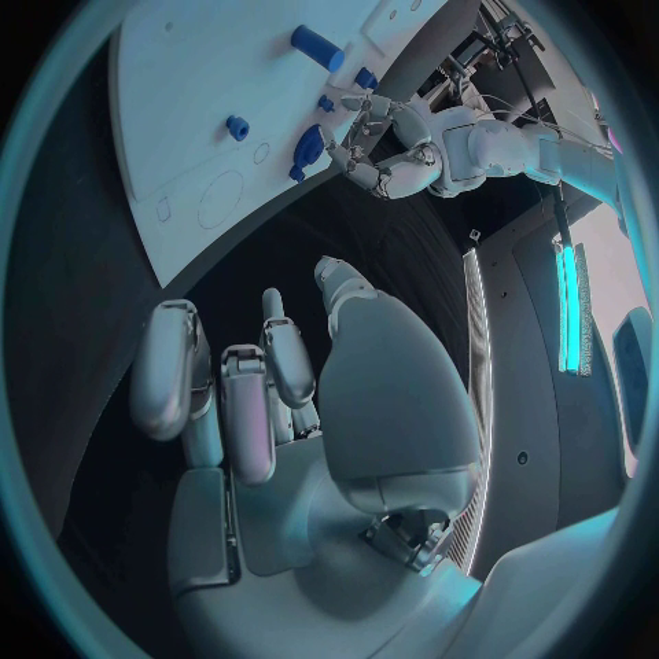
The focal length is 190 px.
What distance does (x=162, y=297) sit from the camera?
0.19 meters

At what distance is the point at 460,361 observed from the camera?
67.37 inches

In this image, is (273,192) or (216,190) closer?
(216,190)

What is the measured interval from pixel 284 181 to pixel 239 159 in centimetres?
13.2

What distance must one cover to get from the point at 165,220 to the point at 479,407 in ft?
8.16

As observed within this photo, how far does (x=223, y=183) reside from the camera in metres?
0.15

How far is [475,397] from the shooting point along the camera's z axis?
161.8 centimetres

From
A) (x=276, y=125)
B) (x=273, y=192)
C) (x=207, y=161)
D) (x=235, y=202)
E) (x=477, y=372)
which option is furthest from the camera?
(x=477, y=372)

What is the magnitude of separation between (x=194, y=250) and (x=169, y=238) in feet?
0.18

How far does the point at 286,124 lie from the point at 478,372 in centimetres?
252.1

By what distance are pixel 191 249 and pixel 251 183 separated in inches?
3.91

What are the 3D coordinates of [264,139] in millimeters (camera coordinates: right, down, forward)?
(-64, -164, 154)

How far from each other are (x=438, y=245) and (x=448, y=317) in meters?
0.77

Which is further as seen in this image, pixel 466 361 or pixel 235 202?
pixel 466 361

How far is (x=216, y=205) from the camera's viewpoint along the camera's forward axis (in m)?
0.17

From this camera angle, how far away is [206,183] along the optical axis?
13.4 cm

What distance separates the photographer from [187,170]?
0.10 metres

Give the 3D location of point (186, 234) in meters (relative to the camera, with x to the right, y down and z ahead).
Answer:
(-0.147, -0.081, 0.155)

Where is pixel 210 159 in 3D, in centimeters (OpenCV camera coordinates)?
(-9.9, -11.8, 11.8)

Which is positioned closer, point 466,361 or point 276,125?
point 276,125

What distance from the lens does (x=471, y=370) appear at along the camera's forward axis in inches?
69.45

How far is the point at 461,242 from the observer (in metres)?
2.42

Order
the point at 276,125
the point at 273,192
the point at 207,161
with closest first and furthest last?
the point at 207,161
the point at 276,125
the point at 273,192
